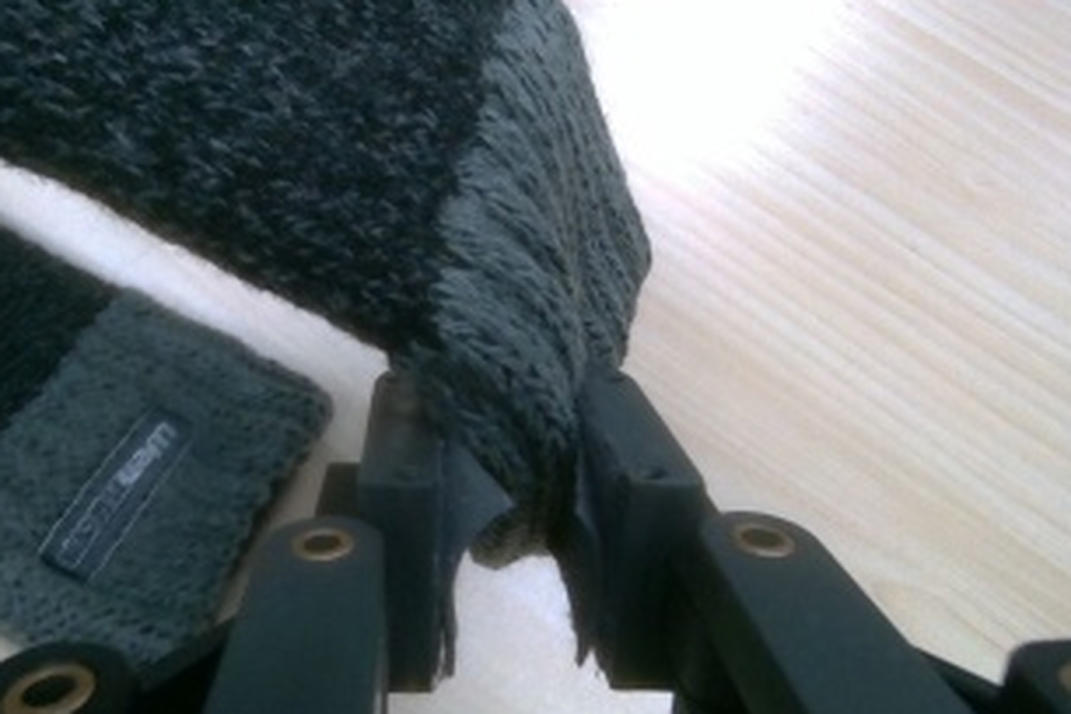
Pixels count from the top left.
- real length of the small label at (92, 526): 3.9 centimetres
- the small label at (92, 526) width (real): 1.3 centimetres
